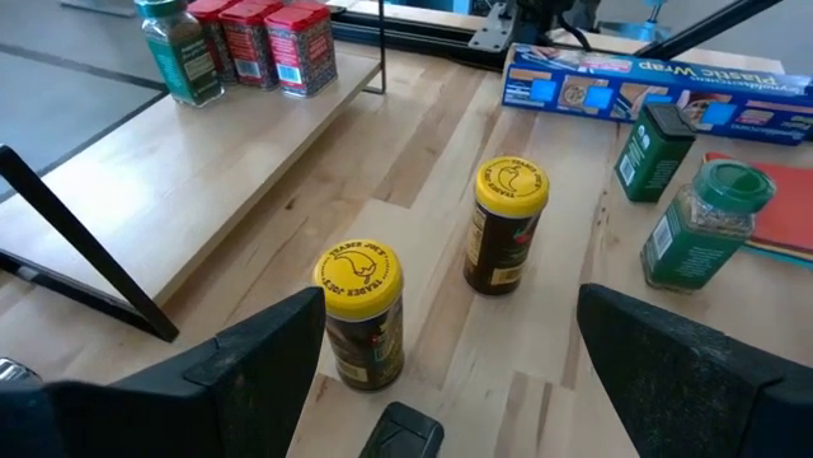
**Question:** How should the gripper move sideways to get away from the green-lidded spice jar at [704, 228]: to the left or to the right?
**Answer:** left

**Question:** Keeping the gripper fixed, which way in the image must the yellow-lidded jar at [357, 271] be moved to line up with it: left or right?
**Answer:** right

